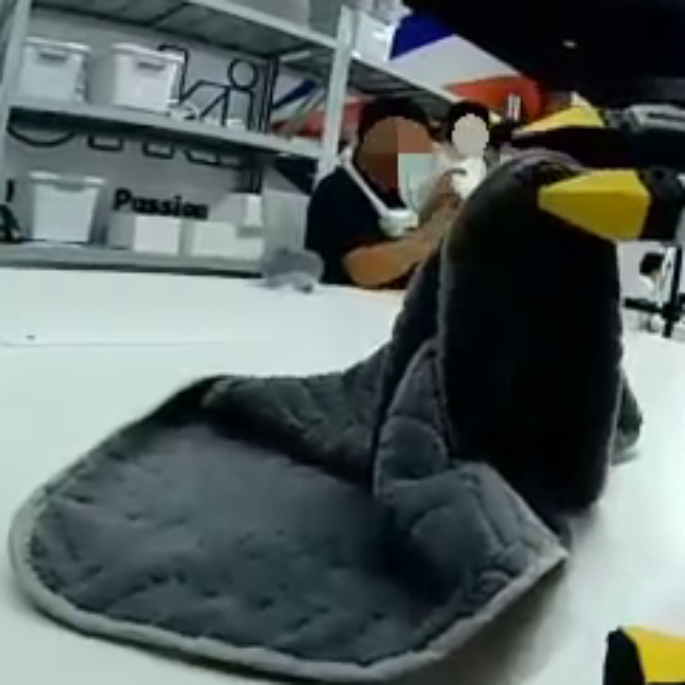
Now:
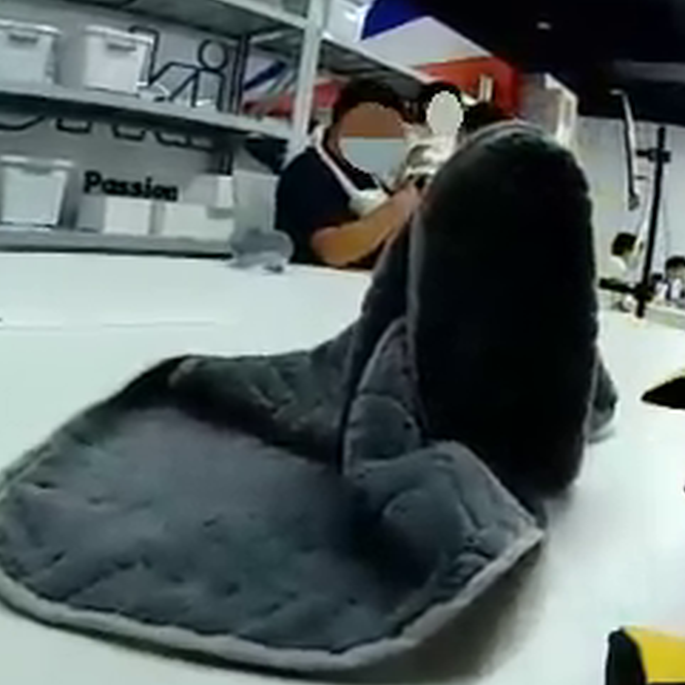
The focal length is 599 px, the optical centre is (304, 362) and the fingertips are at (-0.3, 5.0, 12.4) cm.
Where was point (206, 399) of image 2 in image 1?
[239, 419]
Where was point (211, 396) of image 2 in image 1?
[244, 416]
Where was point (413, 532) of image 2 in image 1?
[439, 550]
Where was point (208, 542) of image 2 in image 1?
[242, 558]
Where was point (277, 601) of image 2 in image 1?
[306, 615]
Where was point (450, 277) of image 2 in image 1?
[479, 299]
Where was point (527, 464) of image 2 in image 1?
[551, 484]
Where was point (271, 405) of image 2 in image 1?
[302, 425]
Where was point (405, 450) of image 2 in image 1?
[433, 471]
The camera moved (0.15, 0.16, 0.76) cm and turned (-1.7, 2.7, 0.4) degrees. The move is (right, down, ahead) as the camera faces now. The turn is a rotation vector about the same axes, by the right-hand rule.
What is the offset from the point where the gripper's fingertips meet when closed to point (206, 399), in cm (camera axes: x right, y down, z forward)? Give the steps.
Match in image 1: (239, 419)
Lens distortion: small
Corrected for the turn = (239, 419) rotated by (1.7, -2.7, -0.4) degrees = (211, 402)
Shift in x = 211 − 206 = 5 px, too small to triangulate
Estimated depth ≈ 33.1 cm
Right of the camera = (x − centre x) × depth / focal length = (206 − 304) × 33.1 / 599 = -5.4 cm
Down from the camera = (y − centre y) × depth / focal length = (399 − 362) × 33.1 / 599 = 2.0 cm
Offset = (right, down, depth) − fingertips = (-5.4, 2.0, 33.1) − (-0.3, 5.0, 12.4) = (-5.1, -3.0, 20.7) cm
Between the fingers? no
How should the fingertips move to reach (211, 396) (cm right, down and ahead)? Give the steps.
Match in image 1: (244, 416)
Lens distortion: small
Corrected for the turn = (244, 416) rotated by (1.7, -2.7, -0.4) degrees = (216, 399)
Shift in x = 216 − 211 = 5 px, too small to triangulate
Estimated depth ≈ 33.0 cm
Right of the camera = (x − centre x) × depth / focal length = (211 − 304) × 33.0 / 599 = -5.1 cm
Down from the camera = (y − centre y) × depth / focal length = (396 − 362) × 33.0 / 599 = 1.9 cm
Offset = (right, down, depth) − fingertips = (-5.1, 1.9, 33.0) − (-0.3, 5.0, 12.4) = (-4.8, -3.1, 20.6) cm
Between the fingers? no
